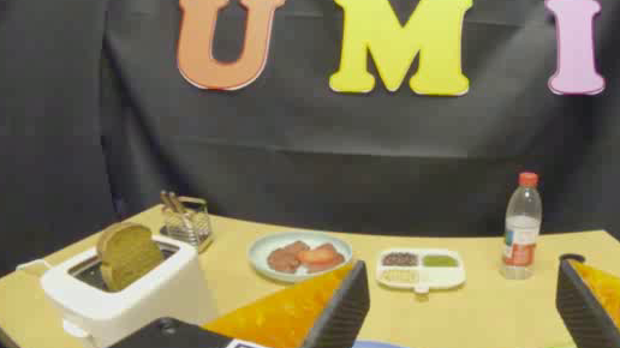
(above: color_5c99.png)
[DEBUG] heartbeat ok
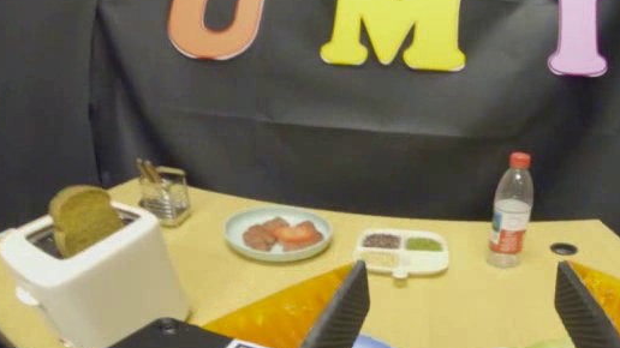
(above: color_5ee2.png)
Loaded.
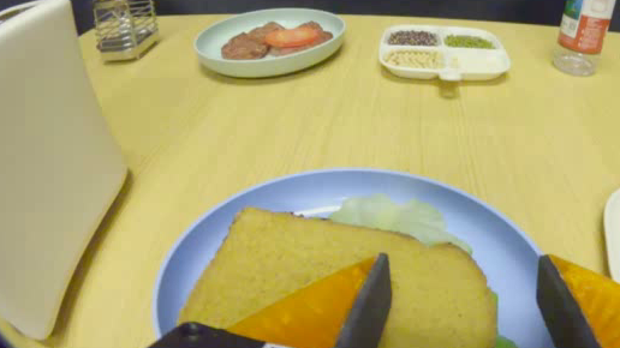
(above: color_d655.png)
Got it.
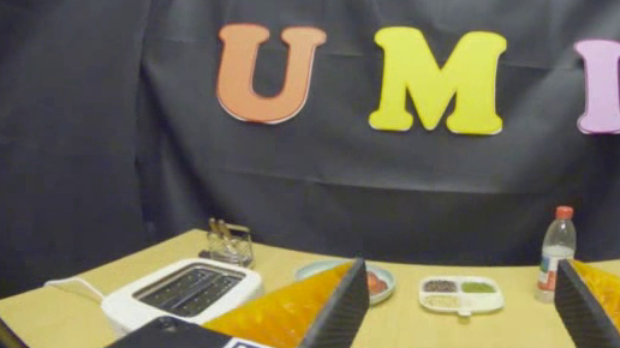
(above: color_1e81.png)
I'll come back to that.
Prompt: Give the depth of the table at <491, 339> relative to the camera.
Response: 54.2cm

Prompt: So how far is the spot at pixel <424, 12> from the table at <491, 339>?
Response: 93.2cm

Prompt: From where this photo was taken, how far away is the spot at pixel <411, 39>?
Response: 96.7cm

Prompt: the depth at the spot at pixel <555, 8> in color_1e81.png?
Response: 82.4cm

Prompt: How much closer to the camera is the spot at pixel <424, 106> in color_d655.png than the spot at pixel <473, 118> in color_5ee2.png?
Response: 49.1cm

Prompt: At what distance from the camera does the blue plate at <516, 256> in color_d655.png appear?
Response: 18.8cm

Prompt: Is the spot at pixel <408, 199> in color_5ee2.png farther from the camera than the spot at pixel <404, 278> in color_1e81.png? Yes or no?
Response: Yes

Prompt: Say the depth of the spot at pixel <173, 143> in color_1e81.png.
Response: 114.7cm

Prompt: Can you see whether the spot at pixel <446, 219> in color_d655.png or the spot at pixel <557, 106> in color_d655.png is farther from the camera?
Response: The spot at pixel <557, 106> in color_d655.png

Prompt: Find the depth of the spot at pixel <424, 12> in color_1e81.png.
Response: 94.1cm

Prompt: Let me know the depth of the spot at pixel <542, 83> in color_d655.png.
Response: 38.5cm

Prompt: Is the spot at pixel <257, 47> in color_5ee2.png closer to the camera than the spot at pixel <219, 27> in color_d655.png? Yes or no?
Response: No

